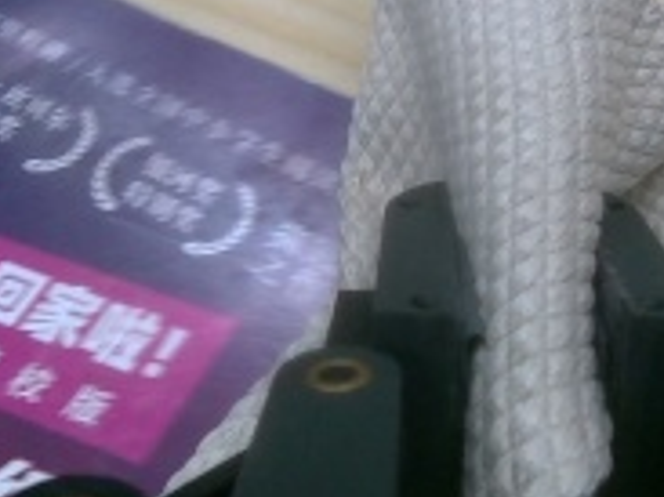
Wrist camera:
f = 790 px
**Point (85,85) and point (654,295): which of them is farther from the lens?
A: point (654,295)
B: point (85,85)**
B

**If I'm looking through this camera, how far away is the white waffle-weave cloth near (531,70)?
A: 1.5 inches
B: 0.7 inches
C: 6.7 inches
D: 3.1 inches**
D

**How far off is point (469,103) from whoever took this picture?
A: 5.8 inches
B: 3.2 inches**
B

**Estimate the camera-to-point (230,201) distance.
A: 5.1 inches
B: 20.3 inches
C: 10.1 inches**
A

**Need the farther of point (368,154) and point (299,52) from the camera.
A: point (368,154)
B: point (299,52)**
B

